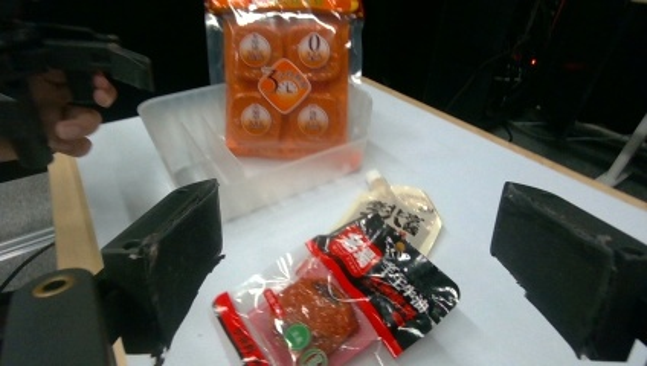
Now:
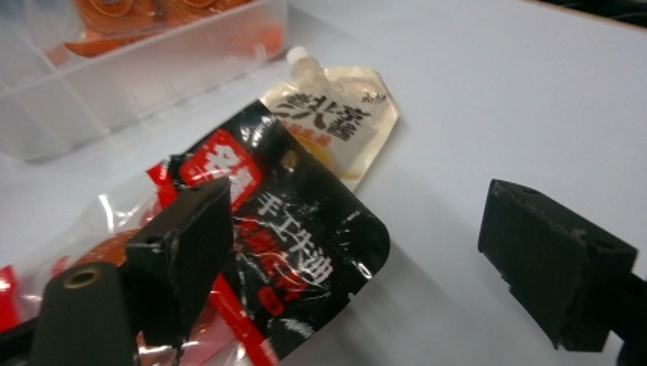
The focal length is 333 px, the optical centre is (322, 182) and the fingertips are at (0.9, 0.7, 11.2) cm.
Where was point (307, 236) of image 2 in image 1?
[411, 288]
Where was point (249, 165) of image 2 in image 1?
[371, 246]
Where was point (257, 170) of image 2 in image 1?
[377, 249]
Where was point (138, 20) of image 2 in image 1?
[268, 139]
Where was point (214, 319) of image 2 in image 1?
[367, 326]
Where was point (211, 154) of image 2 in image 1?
[346, 238]
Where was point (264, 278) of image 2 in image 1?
[392, 307]
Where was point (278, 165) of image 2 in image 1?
[391, 248]
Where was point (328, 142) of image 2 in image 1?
[404, 236]
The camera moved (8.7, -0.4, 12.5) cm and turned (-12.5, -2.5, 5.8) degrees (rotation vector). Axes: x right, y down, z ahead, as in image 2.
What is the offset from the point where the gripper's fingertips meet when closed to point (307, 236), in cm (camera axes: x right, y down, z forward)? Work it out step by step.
Same point in image 1: (411, 288)
Lens distortion: small
With the camera's turn undone = (411, 288) rotated by (12.5, 2.5, -5.8) degrees = (429, 203)
Parallax in x = 429 − 307 = 122 px
Pixels from centre = 429 − 322 = 107 px
Depth = (focal length × move right − pixels from centre × move ahead) ÷ parallax = (333 × 8.7 − 107 × 12.5) ÷ 122 = (2897.1 − 1337.5) ÷ 122 = 1559.6 ÷ 122 = 12.8 cm
Right of the camera = (x − centre x) × depth ÷ focal length = (307 − 322) × 12.8 ÷ 333 = -0.6 cm
Down from the camera = (y − centre y) × depth ÷ focal length = (236 − 182) × 12.8 ÷ 333 = 2.1 cm
Offset = (right, down, depth) − fingertips = (-0.6, 2.1, 12.8) − (0.9, 0.7, 11.2) = (-1.5, 1.4, 1.6) cm
Between the fingers? no
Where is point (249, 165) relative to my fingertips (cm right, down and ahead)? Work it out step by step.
Same point in image 1: (371, 246)
Lens distortion: small
With the camera's turn undone = (371, 246) rotated by (12.5, 2.5, -5.8) degrees = (388, 167)
Parallax in x = 388 − 249 = 139 px
Pixels from centre = 388 − 322 = 66 px
Depth = (focal length × move right − pixels from centre × move ahead) ÷ parallax = (333 × 8.7 − 66 × 12.5) ÷ 139 = (2897.1 − 825) ÷ 139 = 2072.1 ÷ 139 = 14.9 cm
Right of the camera = (x − centre x) × depth ÷ focal length = (249 − 322) × 14.9 ÷ 333 = -3.3 cm
Down from the camera = (y − centre y) × depth ÷ focal length = (165 − 182) × 14.9 ÷ 333 = -0.8 cm
Offset = (right, down, depth) − fingertips = (-3.3, -0.8, 14.9) − (0.9, 0.7, 11.2) = (-4.2, -1.5, 3.7) cm
Between the fingers? no
